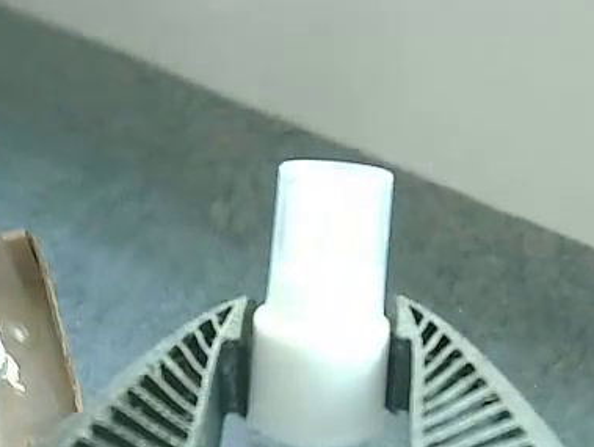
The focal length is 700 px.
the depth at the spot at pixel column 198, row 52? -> Approx. 52.4 cm.
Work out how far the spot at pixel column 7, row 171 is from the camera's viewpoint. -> Approx. 50.0 cm.
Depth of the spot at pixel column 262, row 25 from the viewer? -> Approx. 47.3 cm.
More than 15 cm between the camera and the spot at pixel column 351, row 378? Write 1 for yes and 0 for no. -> 0
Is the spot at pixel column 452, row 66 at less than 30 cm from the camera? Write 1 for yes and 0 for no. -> 0
